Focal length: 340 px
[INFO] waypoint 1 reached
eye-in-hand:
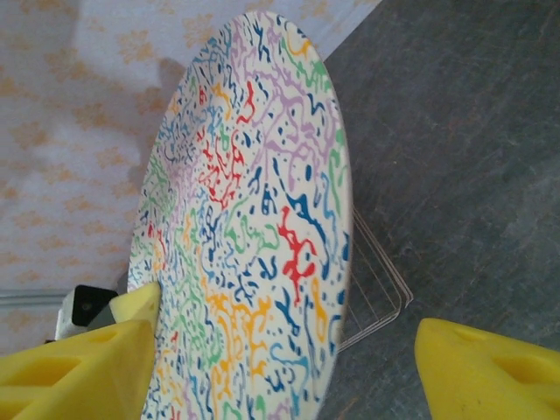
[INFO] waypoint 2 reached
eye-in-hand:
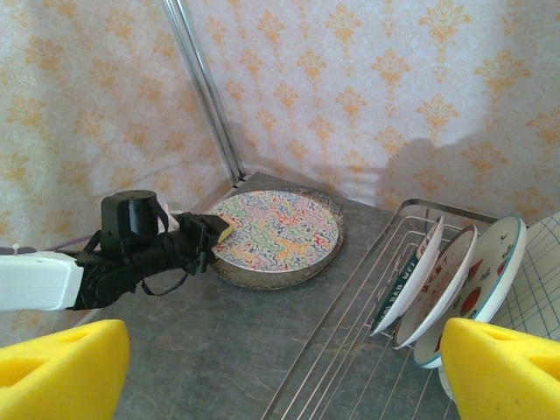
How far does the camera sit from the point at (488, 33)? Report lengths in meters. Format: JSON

{"result_m": 0.398}

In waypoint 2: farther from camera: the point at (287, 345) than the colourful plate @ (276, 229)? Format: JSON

{"result": false}

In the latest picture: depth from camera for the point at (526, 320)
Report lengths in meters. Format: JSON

{"result_m": 0.331}

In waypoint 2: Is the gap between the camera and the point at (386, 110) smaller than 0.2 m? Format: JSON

{"result": false}

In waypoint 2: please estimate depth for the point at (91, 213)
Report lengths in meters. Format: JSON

{"result_m": 0.670}

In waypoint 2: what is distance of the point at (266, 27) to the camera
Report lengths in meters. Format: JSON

{"result_m": 0.589}

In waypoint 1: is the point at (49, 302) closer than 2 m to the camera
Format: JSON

{"result": true}

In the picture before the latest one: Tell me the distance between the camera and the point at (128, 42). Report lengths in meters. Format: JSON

{"result_m": 0.478}

